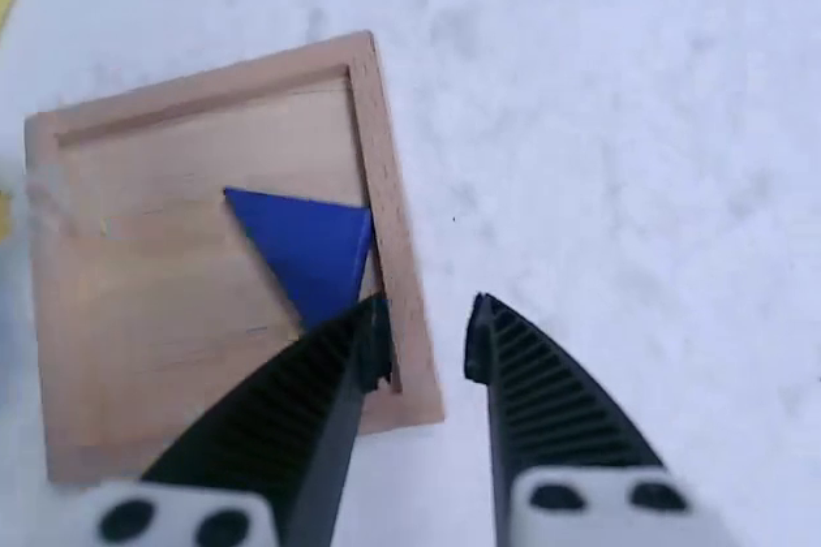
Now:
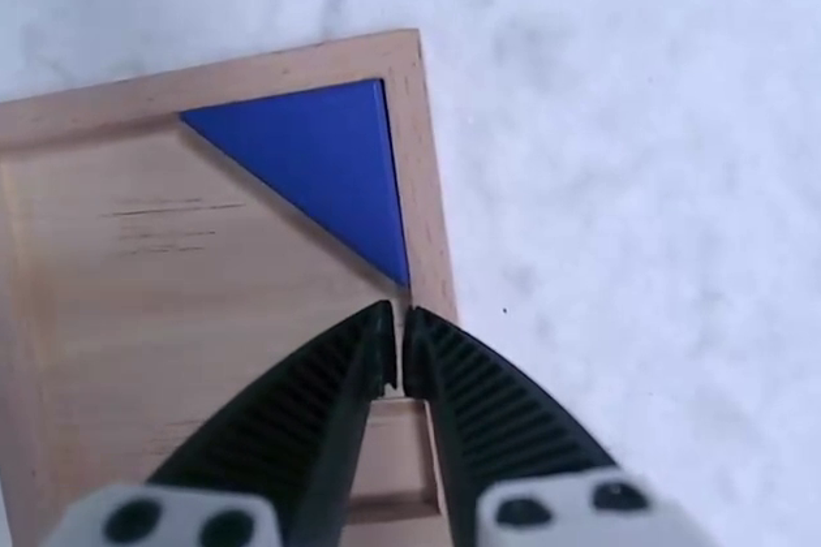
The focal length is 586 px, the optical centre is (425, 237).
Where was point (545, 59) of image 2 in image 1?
[466, 38]
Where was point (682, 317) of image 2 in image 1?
[592, 211]
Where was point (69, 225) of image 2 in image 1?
[121, 190]
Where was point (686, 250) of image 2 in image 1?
[587, 160]
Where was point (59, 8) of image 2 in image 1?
[123, 43]
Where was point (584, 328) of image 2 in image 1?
[516, 229]
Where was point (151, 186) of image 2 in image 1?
[183, 155]
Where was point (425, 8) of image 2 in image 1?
[379, 14]
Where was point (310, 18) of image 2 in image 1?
[299, 30]
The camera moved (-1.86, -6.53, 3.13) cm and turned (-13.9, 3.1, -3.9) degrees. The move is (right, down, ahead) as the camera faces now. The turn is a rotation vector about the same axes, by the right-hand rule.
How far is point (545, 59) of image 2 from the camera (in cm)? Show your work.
Match in image 1: (466, 38)
Lens distortion: small
Without the rotation = (466, 38) rotated by (13.9, -3.1, 3.9) degrees = (457, -135)
Disparity in y = -135 - 59 = -194 px
Pixels from centre = -135 - 237 = -372 px
Depth = (focal length * move down - pixels from centre * move ahead) / disparity = (586 * (-6.53) - (-372) * 3.13) / (-194) = (-3826.58 - (-1164.36)) / (-194) = -2662.22 / (-194) = 13.7 cm
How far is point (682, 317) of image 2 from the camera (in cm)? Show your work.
Match in image 1: (592, 211)
Lens distortion: small
Without the rotation = (592, 211) rotated by (13.9, -3.1, 3.9) degrees = (570, 77)
Disparity in y = 77 - 317 = -240 px
Pixels from centre = 77 - 237 = -160 px
Depth = (focal length * move down - pixels from centre * move ahead) / disparity = (586 * (-6.53) - (-160) * 3.13) / (-240) = (-3826.58 - (-500.8)) / (-240) = -3325.78 / (-240) = 13.9 cm
